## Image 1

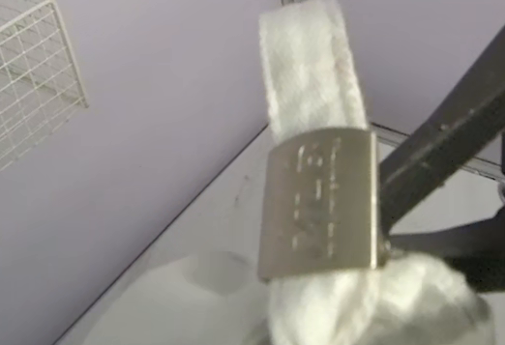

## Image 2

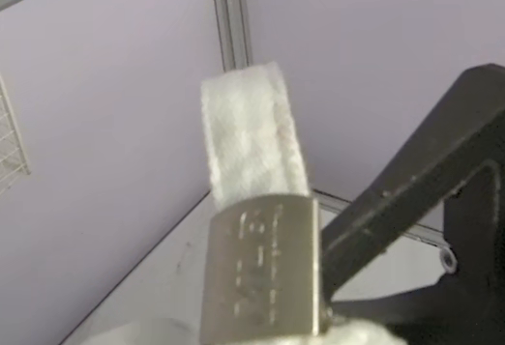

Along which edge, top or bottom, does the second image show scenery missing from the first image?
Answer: top
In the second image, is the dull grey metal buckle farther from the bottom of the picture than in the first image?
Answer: no
